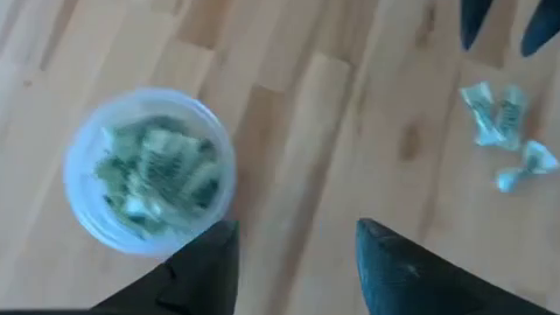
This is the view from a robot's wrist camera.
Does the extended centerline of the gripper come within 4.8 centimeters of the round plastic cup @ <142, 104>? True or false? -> false
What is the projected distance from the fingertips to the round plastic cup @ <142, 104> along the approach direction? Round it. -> 6 inches
